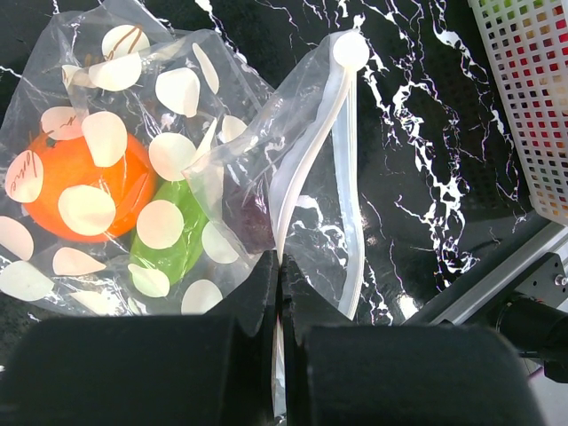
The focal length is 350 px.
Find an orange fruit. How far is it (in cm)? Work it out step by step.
Pixel: (81, 186)
Endpoints: (42, 187), (155, 188)
Size in the image = √((155 − 42)² + (188 − 187)²) = 113 px
True size ≈ 6.9 cm
Distance from the camera = focal length × true size ÷ size in the image = 350 × 6.9 ÷ 113 = 21.4 cm
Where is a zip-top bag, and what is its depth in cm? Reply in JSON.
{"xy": [178, 160], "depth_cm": 23.1}
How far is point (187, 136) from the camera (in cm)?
23.5
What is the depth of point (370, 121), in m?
0.323
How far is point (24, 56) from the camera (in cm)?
23.1
